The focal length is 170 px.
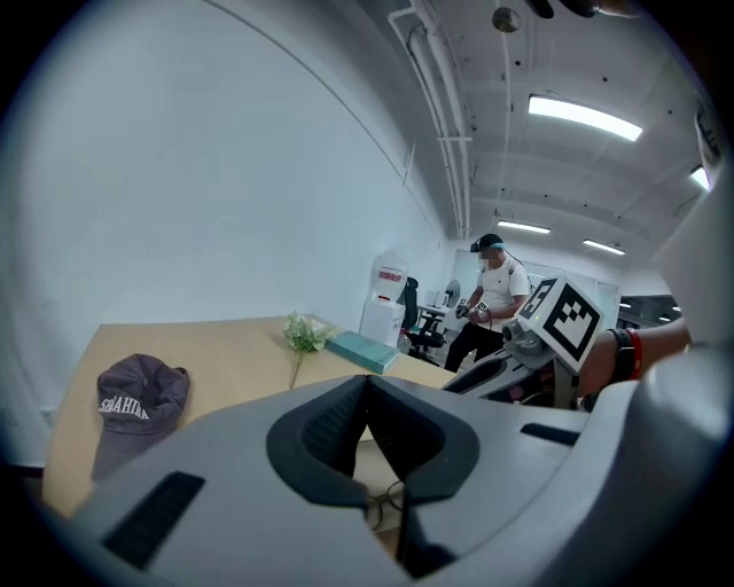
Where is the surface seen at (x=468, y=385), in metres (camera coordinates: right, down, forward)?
(0.126, 0.118, 0.184)

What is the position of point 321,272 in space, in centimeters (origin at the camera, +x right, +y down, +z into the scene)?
(-30.8, -13.1, 114.6)

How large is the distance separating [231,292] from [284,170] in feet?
2.21

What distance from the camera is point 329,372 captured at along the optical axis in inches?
19.79

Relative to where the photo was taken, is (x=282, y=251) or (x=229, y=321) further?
(x=282, y=251)

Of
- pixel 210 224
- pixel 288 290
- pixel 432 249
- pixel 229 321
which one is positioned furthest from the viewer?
pixel 432 249

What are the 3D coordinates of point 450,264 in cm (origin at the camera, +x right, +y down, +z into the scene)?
(259.3, -86.2, 511.0)

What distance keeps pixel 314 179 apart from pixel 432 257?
3.25m

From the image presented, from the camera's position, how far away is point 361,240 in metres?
1.45

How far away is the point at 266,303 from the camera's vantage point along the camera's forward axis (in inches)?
33.49

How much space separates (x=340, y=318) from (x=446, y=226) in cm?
445.4

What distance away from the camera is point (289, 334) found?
23.16 inches

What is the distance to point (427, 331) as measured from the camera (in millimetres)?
2477

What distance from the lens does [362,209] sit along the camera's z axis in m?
1.36

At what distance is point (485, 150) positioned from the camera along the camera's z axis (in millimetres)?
2534

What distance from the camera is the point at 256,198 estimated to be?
0.68 meters

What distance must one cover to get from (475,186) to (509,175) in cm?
97.4

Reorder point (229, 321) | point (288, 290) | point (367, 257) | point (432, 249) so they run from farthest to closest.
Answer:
point (432, 249), point (367, 257), point (288, 290), point (229, 321)

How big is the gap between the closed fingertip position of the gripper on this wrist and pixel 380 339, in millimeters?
1573

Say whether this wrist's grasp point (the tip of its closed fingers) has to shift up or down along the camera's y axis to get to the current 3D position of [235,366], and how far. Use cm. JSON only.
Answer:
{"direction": "down", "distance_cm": 15.5}

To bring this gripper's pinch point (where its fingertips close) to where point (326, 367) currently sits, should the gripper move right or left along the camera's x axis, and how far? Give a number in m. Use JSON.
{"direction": "left", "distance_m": 0.140}

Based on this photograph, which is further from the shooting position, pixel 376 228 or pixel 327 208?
pixel 376 228

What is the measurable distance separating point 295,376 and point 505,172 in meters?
5.10

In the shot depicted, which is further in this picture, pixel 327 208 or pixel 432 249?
pixel 432 249

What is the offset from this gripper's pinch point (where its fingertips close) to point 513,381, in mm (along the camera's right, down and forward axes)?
(127, 30, 12)

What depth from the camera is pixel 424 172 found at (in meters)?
2.39

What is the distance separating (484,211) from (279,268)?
596.2 cm
